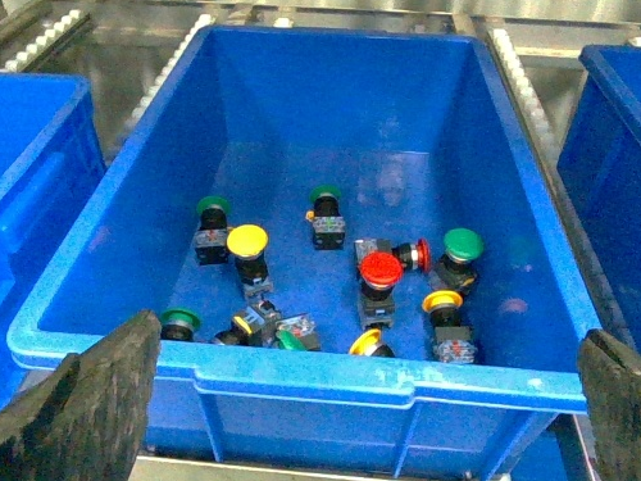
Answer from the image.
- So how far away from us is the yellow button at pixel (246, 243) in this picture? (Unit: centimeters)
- Maybe 51.5 cm.
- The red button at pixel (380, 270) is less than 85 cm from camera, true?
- yes
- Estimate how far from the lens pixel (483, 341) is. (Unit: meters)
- I'd say 0.467 m.
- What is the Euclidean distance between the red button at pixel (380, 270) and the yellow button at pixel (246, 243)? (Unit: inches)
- About 5.4 in.
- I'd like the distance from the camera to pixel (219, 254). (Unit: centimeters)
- About 56.1 cm.
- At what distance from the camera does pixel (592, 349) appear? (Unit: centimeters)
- Approximately 9.9 cm.
